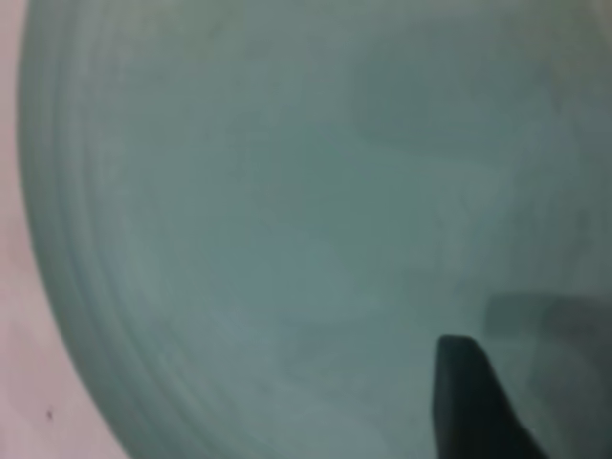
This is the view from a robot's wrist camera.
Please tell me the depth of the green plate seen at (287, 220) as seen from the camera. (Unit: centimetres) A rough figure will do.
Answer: 16 cm
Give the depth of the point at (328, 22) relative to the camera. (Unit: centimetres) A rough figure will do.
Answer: 14 cm
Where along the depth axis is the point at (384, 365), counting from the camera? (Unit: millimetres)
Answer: 150 mm
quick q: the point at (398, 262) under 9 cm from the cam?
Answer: no
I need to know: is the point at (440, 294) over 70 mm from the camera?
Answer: yes
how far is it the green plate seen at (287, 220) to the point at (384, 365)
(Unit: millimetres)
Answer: 47 mm
